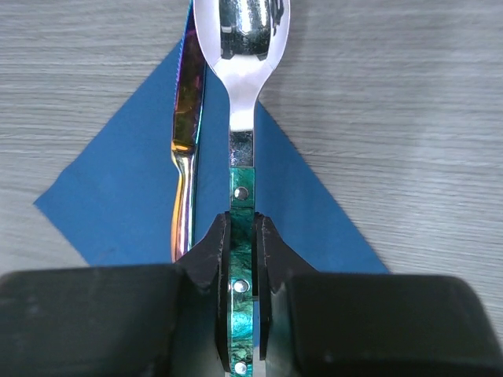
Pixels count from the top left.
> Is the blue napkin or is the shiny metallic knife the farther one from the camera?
the blue napkin
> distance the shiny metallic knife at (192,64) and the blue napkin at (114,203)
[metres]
0.12m
